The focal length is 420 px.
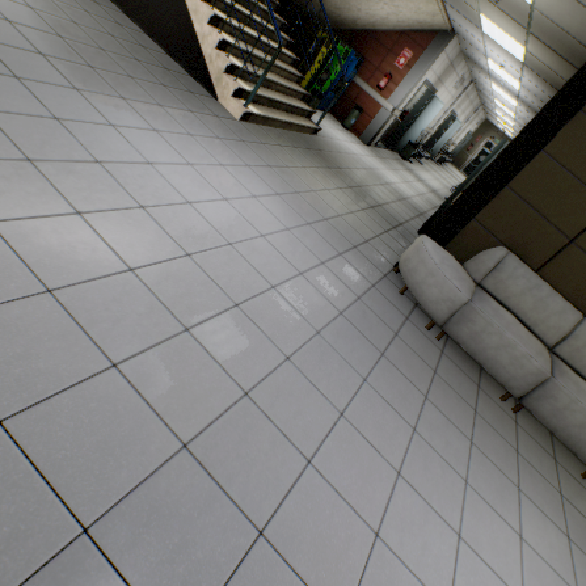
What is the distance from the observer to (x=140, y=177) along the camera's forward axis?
10.9ft

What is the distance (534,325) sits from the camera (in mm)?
4533

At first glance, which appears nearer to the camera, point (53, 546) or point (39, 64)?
point (53, 546)

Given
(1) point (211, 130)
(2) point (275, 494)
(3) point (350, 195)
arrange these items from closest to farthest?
1. (2) point (275, 494)
2. (1) point (211, 130)
3. (3) point (350, 195)

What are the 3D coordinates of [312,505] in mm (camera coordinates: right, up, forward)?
(107, -1044, 2133)

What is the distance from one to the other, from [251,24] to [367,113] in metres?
4.85

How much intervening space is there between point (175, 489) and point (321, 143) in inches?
286

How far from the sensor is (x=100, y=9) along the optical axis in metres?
5.71

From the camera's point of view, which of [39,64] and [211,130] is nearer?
[39,64]

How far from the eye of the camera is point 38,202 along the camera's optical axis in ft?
8.22

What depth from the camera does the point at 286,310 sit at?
3213 millimetres

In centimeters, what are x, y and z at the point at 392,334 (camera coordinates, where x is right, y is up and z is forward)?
(96, -39, 396)

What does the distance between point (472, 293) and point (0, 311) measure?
13.2ft

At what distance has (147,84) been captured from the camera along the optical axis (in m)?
4.80

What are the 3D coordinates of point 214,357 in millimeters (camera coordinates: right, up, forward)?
(-437, -358, 2449)

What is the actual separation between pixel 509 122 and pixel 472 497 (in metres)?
18.8

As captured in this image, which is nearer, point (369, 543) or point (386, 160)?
point (369, 543)

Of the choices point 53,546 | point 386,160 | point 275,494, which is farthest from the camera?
point 386,160

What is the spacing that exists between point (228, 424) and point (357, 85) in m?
10.7

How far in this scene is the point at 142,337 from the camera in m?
2.25

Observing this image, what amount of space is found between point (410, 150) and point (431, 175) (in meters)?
2.48

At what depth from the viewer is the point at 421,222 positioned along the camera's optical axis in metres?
8.28

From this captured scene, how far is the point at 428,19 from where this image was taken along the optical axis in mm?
8694
